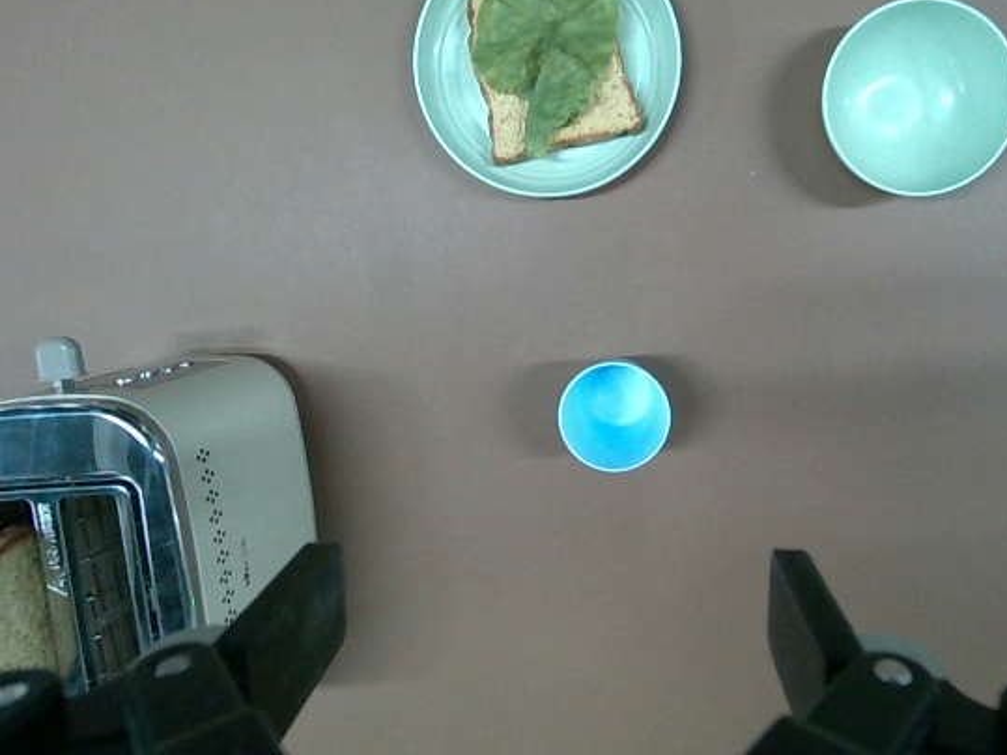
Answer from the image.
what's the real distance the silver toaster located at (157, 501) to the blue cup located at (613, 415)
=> approx. 0.31 meters
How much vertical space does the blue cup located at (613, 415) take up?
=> approx. 0.06 meters
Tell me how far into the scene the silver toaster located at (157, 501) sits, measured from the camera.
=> approx. 0.41 meters
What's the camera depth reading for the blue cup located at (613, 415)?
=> approx. 0.58 meters
